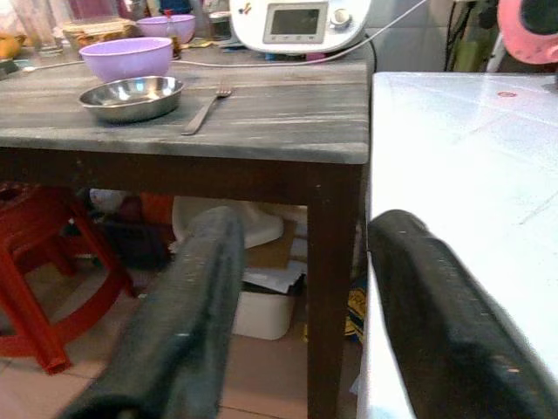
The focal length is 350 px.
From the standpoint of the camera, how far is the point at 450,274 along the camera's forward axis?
0.07 metres

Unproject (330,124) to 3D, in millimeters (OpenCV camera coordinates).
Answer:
(65, -95, 425)

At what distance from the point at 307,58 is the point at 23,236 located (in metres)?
0.76

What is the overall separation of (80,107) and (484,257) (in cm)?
55.7

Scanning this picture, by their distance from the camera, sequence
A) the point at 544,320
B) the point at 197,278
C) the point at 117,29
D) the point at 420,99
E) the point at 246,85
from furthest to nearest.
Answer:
1. the point at 117,29
2. the point at 246,85
3. the point at 420,99
4. the point at 544,320
5. the point at 197,278

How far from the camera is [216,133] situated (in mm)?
419

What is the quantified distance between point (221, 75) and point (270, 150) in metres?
0.33

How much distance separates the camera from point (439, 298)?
0.06 metres

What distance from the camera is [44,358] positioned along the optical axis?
2.995 ft

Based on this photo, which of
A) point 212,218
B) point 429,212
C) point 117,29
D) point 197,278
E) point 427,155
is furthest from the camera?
point 117,29

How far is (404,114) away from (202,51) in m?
0.60

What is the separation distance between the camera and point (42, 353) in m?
0.90

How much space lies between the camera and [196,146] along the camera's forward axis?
1.324ft

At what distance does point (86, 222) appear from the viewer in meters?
0.94

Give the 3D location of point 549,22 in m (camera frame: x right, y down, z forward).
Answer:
(0.403, -0.267, 0.517)

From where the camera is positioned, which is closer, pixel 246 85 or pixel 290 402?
pixel 246 85

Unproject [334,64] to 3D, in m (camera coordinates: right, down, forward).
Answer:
(0.112, -0.272, 0.685)

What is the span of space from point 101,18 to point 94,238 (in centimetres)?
57.4

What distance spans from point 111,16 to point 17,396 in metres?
1.01

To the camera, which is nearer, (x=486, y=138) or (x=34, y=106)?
(x=486, y=138)

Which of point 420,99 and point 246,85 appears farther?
point 246,85

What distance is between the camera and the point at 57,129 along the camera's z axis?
0.46m

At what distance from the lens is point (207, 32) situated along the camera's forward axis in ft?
3.07
